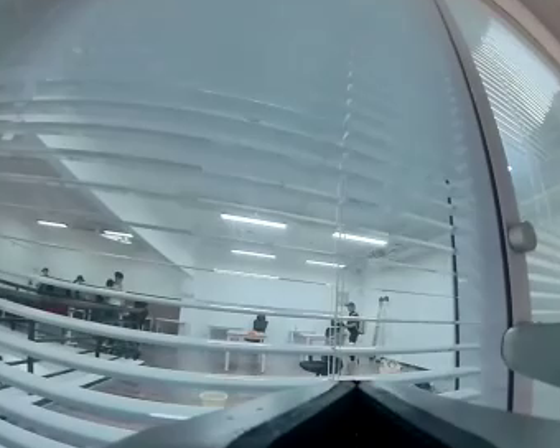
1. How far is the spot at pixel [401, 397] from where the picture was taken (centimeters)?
7 cm
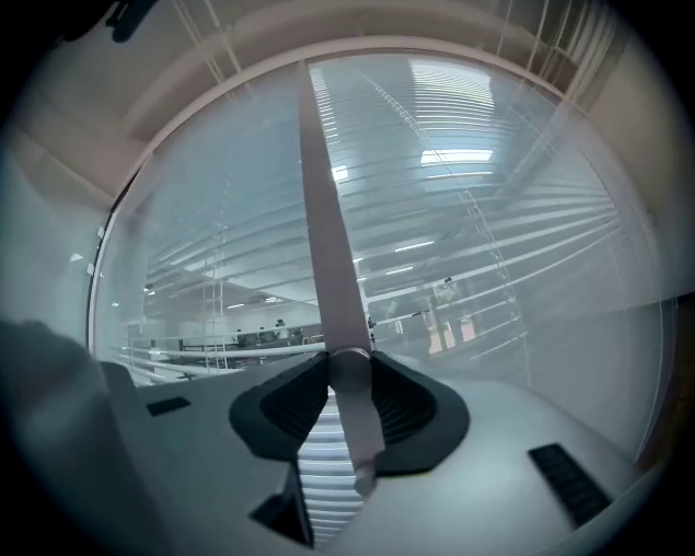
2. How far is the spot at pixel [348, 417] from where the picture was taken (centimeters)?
11 cm
